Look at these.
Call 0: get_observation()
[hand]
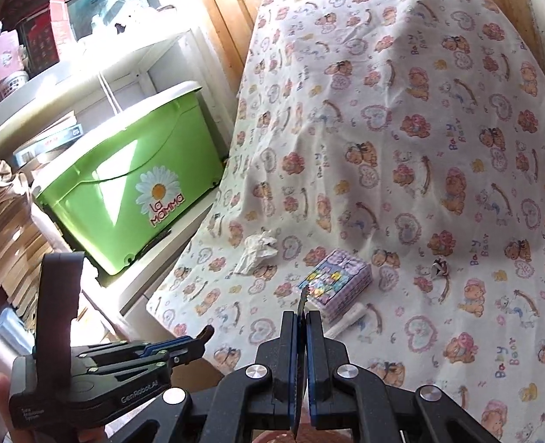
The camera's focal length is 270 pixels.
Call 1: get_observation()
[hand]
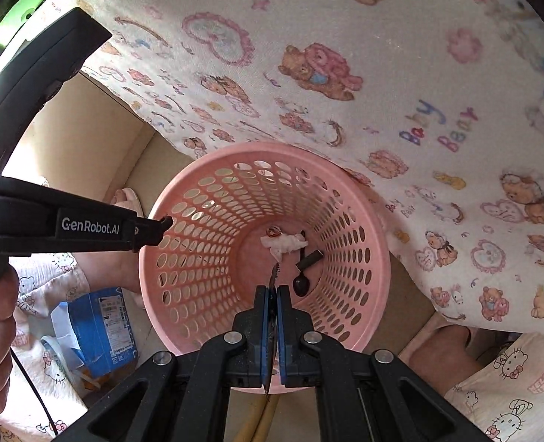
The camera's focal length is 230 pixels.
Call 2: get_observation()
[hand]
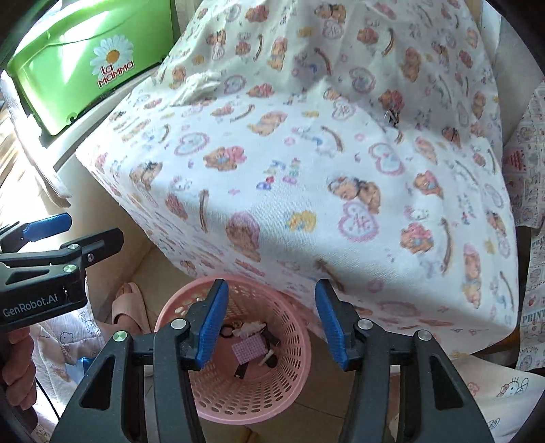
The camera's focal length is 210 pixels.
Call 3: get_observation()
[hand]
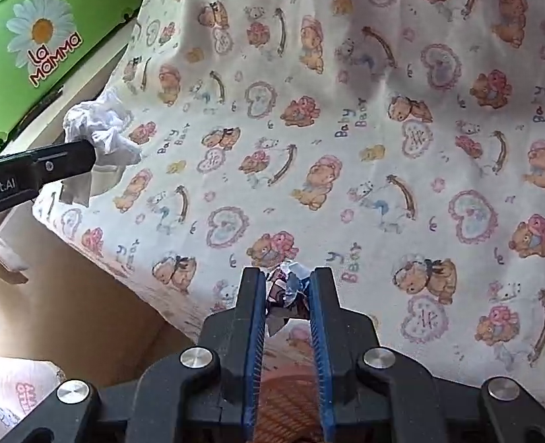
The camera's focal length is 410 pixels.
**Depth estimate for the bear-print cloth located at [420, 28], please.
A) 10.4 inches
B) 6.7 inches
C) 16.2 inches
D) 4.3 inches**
A)

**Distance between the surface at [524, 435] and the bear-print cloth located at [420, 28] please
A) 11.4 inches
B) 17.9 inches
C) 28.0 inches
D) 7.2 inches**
A)

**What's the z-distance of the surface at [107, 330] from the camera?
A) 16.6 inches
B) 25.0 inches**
B)

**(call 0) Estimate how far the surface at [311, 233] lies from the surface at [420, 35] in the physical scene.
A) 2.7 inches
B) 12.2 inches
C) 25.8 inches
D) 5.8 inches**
B)

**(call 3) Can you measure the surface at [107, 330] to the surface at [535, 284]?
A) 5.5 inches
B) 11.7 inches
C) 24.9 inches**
C)

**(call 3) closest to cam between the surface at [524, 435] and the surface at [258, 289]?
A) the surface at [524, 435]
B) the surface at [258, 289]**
A)

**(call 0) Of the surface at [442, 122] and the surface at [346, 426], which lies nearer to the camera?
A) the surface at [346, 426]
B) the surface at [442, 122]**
A)

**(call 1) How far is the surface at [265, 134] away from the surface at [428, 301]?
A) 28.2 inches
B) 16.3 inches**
B)

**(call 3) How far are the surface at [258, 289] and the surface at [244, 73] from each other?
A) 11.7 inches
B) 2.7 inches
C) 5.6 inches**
A)

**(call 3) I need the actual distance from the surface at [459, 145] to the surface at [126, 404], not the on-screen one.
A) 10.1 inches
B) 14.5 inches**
A)

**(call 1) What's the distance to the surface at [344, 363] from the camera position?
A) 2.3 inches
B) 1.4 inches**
A)

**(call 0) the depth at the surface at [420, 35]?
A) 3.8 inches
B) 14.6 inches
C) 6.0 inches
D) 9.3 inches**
D)

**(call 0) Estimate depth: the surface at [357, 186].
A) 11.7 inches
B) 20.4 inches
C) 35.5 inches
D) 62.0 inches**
A)

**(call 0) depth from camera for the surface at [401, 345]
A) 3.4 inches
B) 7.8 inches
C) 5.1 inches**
B)

